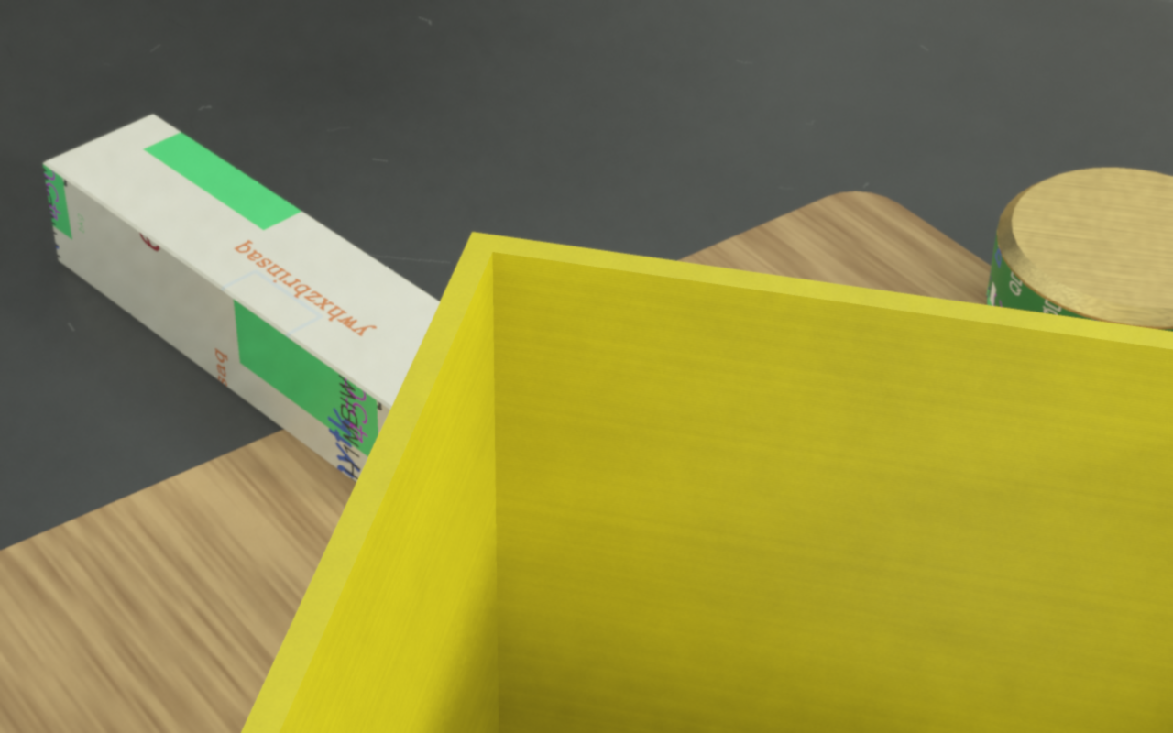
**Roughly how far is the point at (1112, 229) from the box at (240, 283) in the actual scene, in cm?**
27.3 cm.

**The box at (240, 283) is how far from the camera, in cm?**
65.8 cm.

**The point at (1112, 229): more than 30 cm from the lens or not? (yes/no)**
Yes.

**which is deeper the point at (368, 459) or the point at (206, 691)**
The point at (206, 691).

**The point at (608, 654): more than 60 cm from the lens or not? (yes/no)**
No.

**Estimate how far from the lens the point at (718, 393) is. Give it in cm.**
45.8 cm.

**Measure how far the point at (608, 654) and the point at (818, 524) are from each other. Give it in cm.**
6.8 cm.

